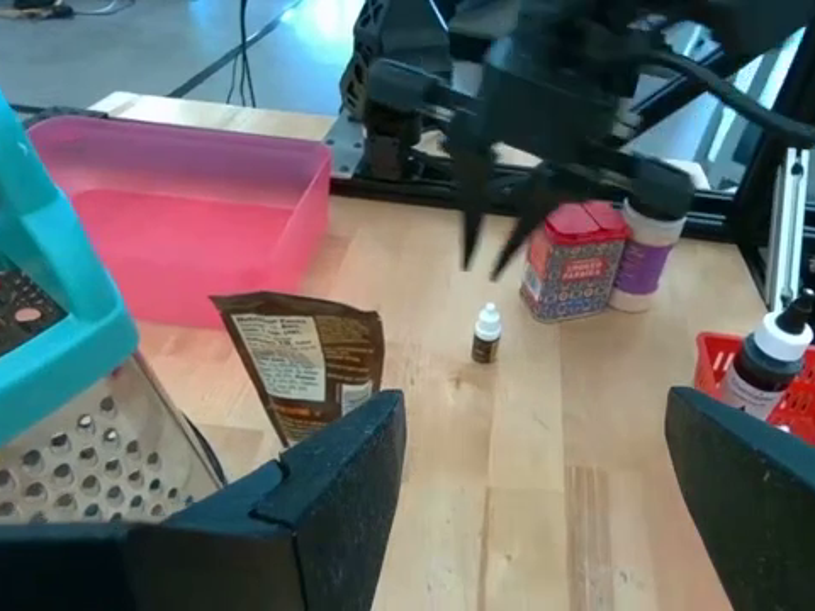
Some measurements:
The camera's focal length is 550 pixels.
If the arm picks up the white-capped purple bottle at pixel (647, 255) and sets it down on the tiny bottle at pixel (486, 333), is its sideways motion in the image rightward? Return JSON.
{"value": "no"}
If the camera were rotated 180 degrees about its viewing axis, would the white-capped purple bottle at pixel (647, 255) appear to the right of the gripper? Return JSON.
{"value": "no"}
